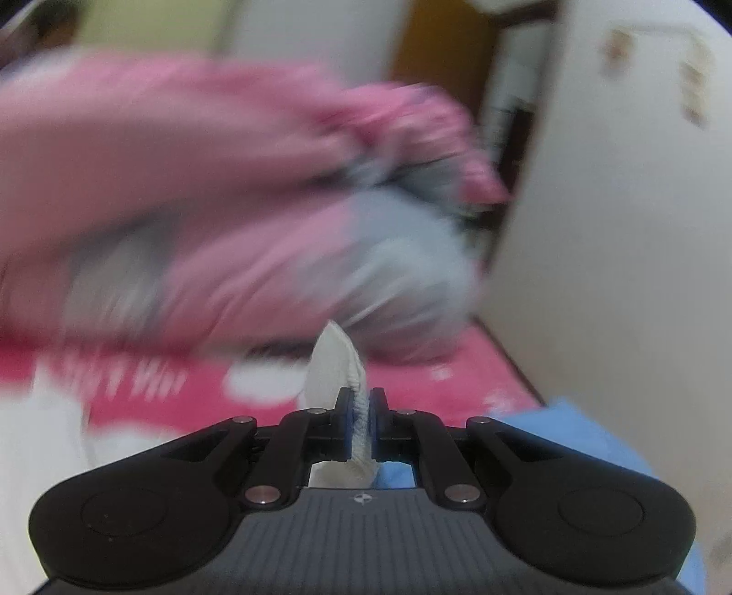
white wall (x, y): (618, 229)
